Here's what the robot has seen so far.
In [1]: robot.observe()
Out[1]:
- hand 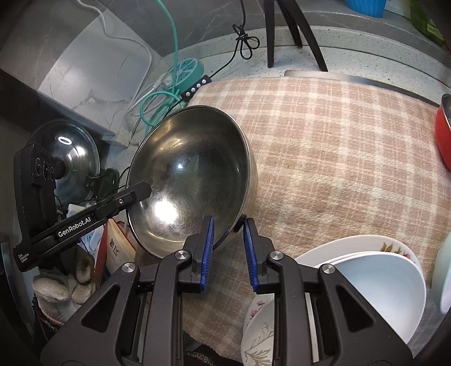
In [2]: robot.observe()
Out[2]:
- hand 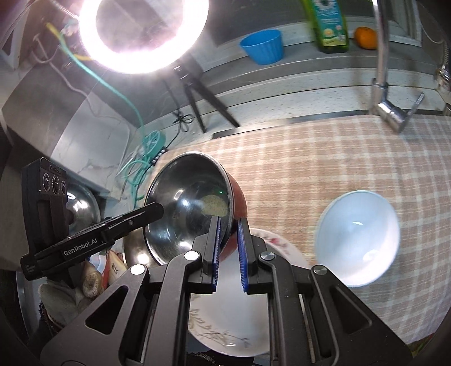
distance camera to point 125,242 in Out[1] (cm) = 29
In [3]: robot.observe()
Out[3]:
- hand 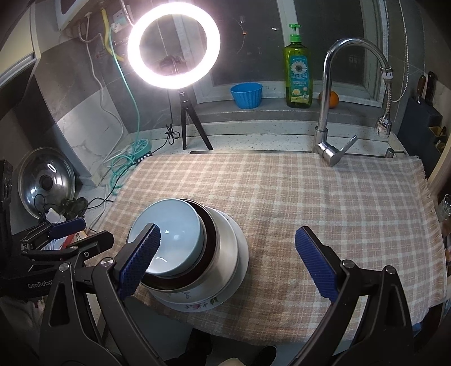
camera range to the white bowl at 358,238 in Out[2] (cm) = 17
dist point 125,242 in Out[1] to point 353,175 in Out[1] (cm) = 39
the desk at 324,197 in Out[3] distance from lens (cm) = 33
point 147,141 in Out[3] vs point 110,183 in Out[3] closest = point 110,183 in Out[3]
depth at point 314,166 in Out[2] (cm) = 26
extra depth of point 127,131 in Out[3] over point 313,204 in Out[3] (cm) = 41
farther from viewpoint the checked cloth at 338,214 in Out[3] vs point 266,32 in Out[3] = point 266,32 in Out[3]
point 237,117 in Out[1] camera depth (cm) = 24
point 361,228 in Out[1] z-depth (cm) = 13
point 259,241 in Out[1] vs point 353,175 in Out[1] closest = point 259,241 in Out[1]
